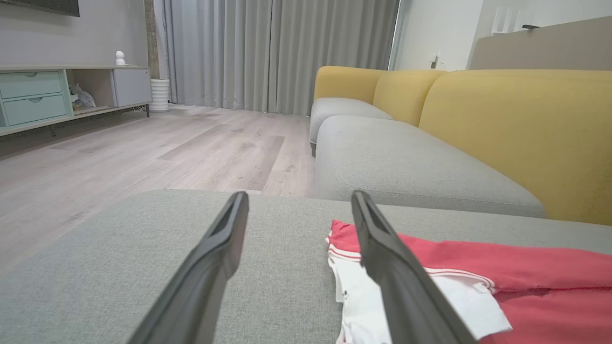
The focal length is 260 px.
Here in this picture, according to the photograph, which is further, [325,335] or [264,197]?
[264,197]

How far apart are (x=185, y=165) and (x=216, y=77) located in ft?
8.061

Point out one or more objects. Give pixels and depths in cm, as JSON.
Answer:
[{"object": "garment", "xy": [545, 274], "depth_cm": 26.1}, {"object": "low cabinet", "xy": [34, 97], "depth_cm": 149.1}, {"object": "grey seat", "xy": [411, 172], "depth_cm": 70.1}]

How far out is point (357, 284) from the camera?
23.7 centimetres

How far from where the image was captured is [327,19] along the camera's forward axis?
3331mm

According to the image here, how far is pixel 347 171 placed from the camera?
2.345ft

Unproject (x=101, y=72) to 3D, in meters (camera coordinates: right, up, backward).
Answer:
(-1.728, 0.842, -2.127)

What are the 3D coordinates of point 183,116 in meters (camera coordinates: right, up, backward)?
(-1.381, 0.631, -2.925)

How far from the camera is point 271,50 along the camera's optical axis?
346.5 cm

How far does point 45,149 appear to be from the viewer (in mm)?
1577

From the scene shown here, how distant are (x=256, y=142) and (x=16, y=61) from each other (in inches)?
67.20

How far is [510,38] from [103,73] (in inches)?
113.15

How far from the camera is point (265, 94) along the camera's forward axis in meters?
3.648

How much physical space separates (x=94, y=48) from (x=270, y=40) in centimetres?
195.3

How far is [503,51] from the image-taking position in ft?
4.584

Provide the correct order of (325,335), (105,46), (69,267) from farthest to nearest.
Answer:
(105,46), (69,267), (325,335)

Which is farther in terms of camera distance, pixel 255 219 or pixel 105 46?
pixel 105 46

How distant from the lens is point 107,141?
1849 millimetres
